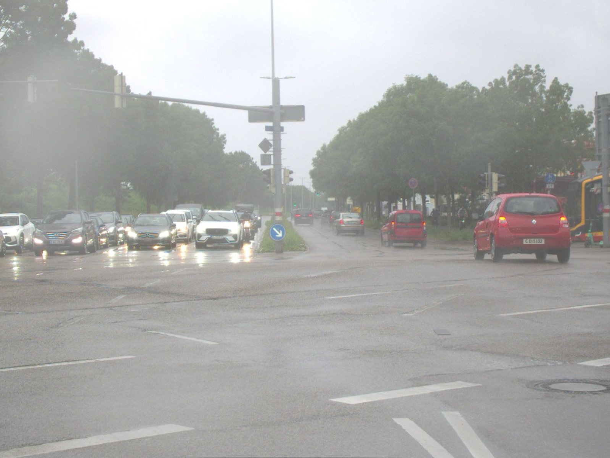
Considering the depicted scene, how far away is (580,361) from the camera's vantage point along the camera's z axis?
1224 cm

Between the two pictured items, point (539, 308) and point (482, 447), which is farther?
point (539, 308)

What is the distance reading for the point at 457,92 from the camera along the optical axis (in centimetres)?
7045

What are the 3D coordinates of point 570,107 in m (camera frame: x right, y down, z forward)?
(15.30, -6.95, 75.73)

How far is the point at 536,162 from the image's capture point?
74254 mm

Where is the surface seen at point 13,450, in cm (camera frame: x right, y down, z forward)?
(-161, 122, 719)

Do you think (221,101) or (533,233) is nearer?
(533,233)

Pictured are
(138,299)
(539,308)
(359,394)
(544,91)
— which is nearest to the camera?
(359,394)

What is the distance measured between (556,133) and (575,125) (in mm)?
5531

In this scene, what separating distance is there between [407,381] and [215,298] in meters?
7.80

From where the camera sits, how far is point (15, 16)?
5894 cm

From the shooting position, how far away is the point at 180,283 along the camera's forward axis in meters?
21.1

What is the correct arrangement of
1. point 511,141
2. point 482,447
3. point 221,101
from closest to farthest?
point 482,447 < point 221,101 < point 511,141

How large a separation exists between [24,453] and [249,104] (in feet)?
131

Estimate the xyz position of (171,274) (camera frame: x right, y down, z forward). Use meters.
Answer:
(-2.34, 0.80, 22.92)

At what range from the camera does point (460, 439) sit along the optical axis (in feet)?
28.1

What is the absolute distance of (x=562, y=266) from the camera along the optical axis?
24.6 meters

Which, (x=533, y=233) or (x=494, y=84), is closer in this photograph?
(x=533, y=233)

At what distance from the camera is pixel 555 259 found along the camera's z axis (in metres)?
26.6

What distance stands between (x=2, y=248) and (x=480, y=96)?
64.7 m

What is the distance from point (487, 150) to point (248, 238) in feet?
61.7

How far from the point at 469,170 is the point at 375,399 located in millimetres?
61468

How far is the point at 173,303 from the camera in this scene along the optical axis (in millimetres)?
17760
